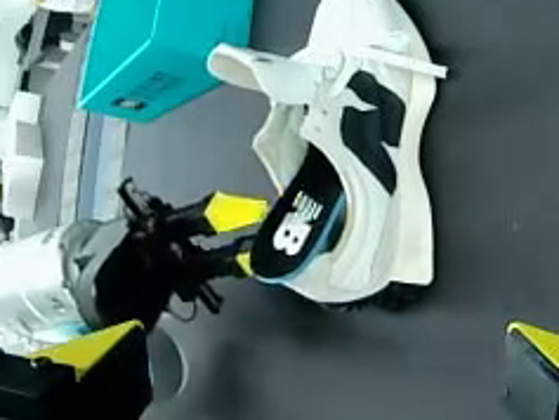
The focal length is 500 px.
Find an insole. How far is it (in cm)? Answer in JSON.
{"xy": [303, 225], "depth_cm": 33.5}
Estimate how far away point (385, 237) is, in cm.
35.6
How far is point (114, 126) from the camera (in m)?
1.084
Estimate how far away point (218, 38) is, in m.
0.620
